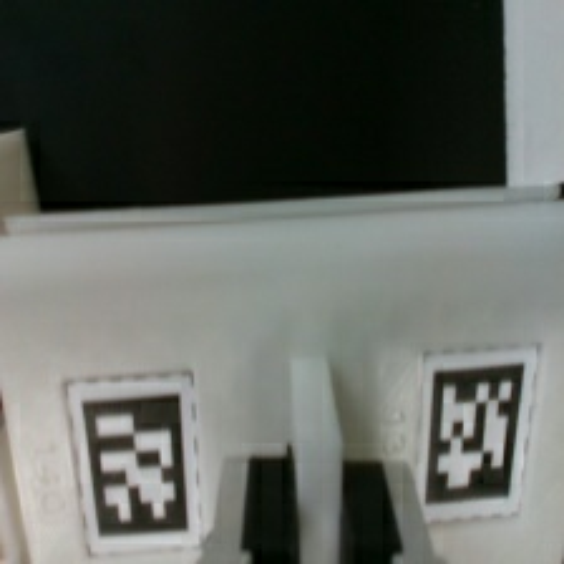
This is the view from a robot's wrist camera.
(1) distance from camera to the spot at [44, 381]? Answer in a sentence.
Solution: Measured from the camera, the spot at [44, 381] is 7.7 cm away.
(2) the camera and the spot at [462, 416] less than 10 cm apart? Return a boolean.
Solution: true
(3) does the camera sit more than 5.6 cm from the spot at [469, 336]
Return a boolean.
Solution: true
